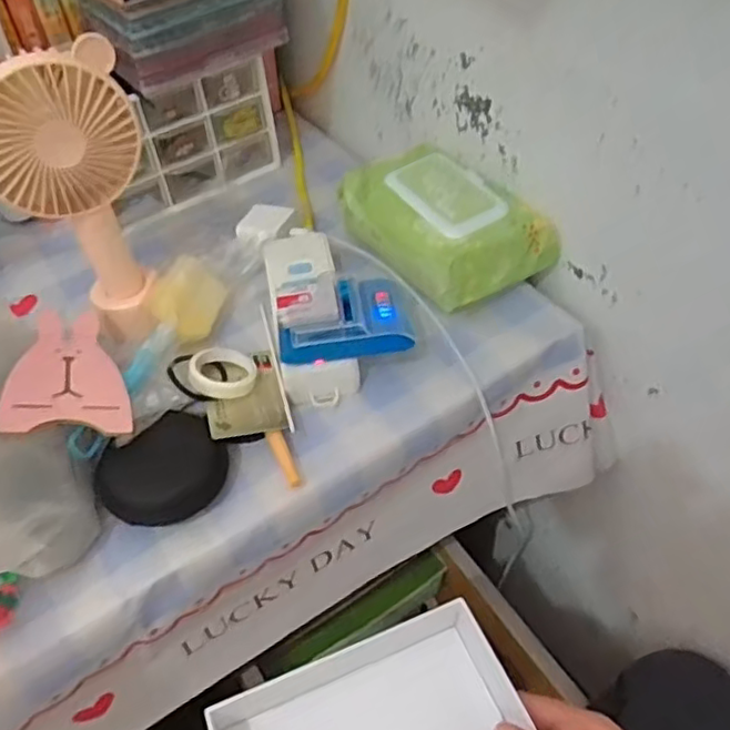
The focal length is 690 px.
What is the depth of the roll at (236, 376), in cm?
47.8
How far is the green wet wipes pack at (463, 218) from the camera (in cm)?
56.1
